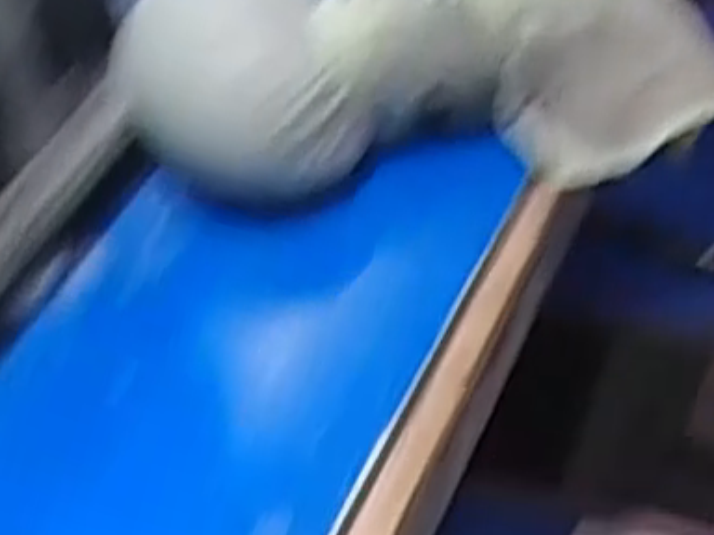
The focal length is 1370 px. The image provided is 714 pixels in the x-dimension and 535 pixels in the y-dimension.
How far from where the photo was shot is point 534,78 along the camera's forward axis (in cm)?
33.0

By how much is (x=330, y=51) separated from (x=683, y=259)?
20.2 centimetres

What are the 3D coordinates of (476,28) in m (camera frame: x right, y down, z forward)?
(0.028, -0.057, 0.323)

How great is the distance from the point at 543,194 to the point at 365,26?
0.061 meters

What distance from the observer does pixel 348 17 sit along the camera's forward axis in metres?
0.326

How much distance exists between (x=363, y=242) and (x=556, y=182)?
51mm

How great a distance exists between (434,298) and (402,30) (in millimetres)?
71

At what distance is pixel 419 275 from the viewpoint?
35.2cm

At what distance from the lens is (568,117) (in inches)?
13.30

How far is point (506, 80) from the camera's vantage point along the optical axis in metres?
0.330

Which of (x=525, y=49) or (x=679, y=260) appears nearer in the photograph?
(x=525, y=49)

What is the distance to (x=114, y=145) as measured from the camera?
32.7 cm

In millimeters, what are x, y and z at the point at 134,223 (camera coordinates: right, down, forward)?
(-54, -11, 333)

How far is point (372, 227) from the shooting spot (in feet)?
1.124

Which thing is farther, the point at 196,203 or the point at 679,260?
the point at 679,260

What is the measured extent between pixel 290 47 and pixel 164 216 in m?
0.052

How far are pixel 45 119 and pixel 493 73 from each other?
11.0 cm

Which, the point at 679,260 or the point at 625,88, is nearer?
the point at 625,88

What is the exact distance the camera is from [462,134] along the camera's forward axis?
34.3 cm

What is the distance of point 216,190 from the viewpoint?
332 mm

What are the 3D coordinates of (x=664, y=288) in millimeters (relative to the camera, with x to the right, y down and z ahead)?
(106, 7, 471)
